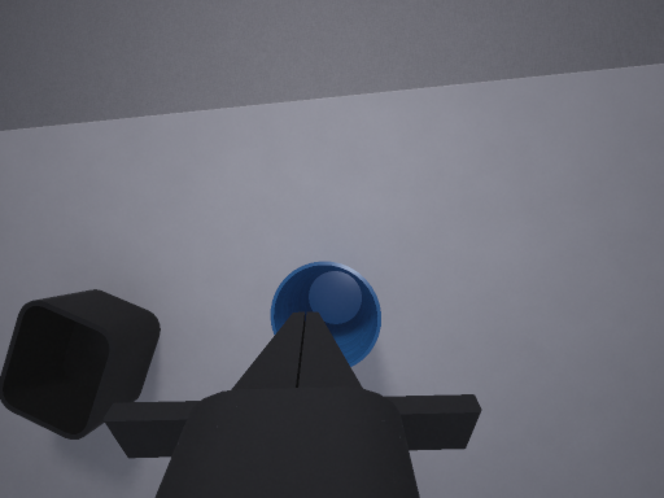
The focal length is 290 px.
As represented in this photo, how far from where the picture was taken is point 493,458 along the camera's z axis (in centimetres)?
30.7

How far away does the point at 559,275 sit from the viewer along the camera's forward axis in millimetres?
293

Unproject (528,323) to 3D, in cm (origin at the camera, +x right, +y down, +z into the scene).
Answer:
(20.2, 7.7, 29.8)

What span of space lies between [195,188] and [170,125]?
3.12 inches

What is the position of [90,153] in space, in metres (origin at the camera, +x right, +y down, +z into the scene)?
(-0.291, -0.115, 0.349)

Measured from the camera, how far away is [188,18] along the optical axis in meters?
1.21

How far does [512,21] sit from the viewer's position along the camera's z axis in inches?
41.89

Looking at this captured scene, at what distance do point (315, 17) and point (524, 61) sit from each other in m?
0.81

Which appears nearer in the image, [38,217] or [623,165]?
[623,165]

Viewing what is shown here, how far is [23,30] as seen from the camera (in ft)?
4.25

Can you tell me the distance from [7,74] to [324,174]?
1902 mm

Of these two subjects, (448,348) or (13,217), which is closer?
(448,348)

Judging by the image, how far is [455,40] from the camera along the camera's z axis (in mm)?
1089

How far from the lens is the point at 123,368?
0.998 ft

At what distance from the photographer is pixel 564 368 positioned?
29.6 centimetres

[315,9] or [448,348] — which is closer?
[448,348]

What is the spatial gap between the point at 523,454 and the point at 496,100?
36.7 cm
